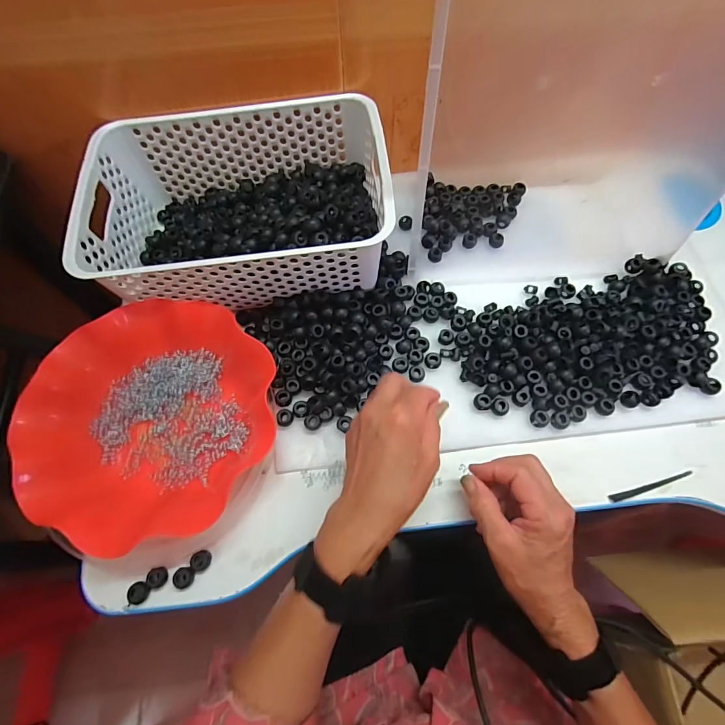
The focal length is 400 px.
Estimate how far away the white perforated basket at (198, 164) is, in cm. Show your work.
Edge pixels: (66, 229), (392, 188)
Physical size across the view ≈ 35.9 cm
Apparent size = √((392 - 66)² + (229 - 188)²) = 329 px
Depth = focal length × physical size / apparent size = 400 × 35.9 / 329 = 43.6 cm
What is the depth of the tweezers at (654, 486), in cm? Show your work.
Edge pixels: (608, 500), (691, 474)
Physical size across the view ≈ 8.5 cm
Apparent size = √((691 - 608)² + (500 - 474)²) = 87 px
Depth = focal length × physical size / apparent size = 400 × 8.5 / 87 = 39.1 cm
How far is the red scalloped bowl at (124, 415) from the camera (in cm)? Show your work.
Edge pixels: (6, 435), (276, 435)
Physical size across the view ≈ 26.2 cm
Apparent size = 276 - 6 = 270 px
Depth = focal length × physical size / apparent size = 400 × 26.2 / 270 = 38.8 cm
